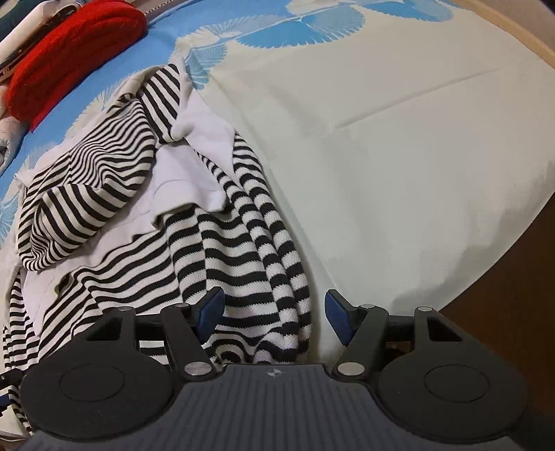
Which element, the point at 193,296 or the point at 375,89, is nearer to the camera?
the point at 193,296

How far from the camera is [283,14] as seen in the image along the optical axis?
414 mm

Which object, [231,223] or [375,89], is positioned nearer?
[231,223]

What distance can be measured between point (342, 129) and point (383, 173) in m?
0.06

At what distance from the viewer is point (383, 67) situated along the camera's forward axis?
26.4 cm

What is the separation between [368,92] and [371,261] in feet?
0.64

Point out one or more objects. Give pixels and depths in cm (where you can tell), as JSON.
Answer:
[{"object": "striped garment", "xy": [242, 250], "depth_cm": 18.9}, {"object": "red cushion", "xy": [72, 52]}]

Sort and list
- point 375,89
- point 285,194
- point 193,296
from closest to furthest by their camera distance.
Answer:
point 193,296 → point 285,194 → point 375,89

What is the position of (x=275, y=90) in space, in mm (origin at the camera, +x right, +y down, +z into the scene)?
(3, -174, 285)

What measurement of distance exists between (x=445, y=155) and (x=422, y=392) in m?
0.23

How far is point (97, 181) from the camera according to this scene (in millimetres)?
268

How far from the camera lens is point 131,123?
30.2 cm

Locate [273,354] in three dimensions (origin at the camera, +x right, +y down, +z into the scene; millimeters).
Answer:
(0, 72, 144)

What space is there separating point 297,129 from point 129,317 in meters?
0.23

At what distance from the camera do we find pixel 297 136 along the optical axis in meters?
0.24

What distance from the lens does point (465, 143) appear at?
0.647 feet

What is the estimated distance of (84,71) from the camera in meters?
0.58

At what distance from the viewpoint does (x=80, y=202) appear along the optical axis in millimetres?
222
